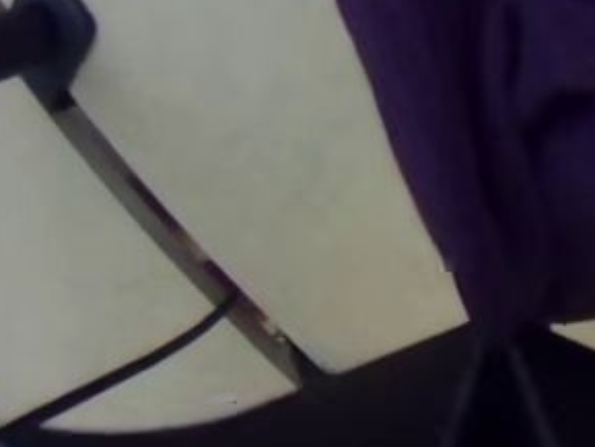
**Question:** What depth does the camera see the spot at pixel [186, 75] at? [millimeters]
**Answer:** 269 mm

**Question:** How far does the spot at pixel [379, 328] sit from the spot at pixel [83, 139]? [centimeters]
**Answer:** 16 cm

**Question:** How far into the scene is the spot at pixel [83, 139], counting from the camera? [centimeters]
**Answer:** 31 cm

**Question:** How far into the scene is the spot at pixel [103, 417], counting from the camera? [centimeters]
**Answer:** 40 cm

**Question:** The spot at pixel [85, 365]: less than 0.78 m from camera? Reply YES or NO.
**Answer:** YES

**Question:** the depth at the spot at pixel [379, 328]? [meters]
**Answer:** 0.28 m

